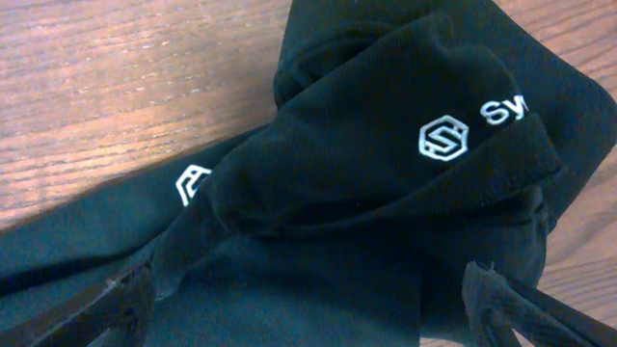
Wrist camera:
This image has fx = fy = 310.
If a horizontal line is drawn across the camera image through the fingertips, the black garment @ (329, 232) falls above it.
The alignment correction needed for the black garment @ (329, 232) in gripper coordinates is 1.2 centimetres to the right and 2.1 centimetres down.
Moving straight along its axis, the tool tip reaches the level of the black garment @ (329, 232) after 5.8 centimetres.
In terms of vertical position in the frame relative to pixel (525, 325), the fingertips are further up.
